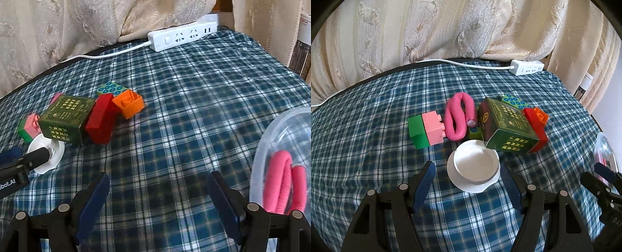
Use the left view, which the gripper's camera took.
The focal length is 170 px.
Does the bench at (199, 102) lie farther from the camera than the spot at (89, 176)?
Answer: Yes
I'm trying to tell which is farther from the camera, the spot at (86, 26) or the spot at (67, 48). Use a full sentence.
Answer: Of the spot at (86, 26) and the spot at (67, 48), the more remote from the camera is the spot at (67, 48).
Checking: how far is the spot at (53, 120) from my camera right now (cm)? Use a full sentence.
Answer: The range from the camera to the spot at (53, 120) is 17.8 centimetres.
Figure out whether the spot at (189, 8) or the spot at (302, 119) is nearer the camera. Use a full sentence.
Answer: Of the spot at (189, 8) and the spot at (302, 119), the one nearer the lens is the spot at (302, 119).
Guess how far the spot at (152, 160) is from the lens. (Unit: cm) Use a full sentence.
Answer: The range from the camera to the spot at (152, 160) is 17.7 centimetres.
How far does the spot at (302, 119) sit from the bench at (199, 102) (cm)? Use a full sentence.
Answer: The distance from the bench at (199, 102) to the spot at (302, 119) is 14.2 centimetres.
